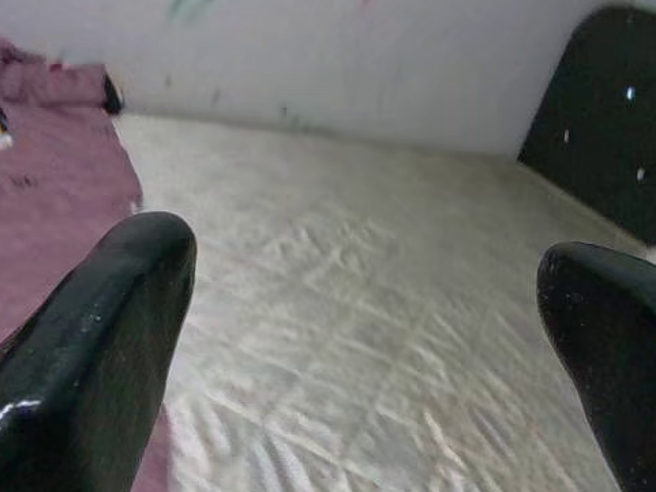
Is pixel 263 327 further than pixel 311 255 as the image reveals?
No

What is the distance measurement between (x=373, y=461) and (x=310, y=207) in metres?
0.60

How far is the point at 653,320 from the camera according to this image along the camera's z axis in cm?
7.1

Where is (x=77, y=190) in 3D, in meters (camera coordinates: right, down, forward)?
(-0.402, -0.090, 0.879)

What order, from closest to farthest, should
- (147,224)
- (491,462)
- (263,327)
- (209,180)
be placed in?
1. (147,224)
2. (491,462)
3. (263,327)
4. (209,180)

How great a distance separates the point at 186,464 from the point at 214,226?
0.48 m

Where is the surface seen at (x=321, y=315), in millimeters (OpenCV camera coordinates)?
(-10, 103, 828)

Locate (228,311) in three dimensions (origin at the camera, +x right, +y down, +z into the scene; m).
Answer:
(-0.140, 0.091, 0.781)

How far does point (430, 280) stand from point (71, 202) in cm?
61.8

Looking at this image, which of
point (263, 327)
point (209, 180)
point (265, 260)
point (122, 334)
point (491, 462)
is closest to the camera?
point (122, 334)

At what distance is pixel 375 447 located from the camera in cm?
64.3

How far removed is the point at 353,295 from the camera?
89.8cm

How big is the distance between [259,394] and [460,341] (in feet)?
1.16

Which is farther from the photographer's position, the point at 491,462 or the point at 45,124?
the point at 45,124

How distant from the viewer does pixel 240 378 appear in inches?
26.74

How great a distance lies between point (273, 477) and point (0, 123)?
789 mm

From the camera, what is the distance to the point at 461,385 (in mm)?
777

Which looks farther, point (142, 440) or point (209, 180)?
point (209, 180)

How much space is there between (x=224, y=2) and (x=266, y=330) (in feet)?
2.89

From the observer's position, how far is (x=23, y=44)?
1.17 meters

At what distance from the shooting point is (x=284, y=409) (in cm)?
65.6

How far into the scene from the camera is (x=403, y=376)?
29.94 inches

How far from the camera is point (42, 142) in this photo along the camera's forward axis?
96.5cm
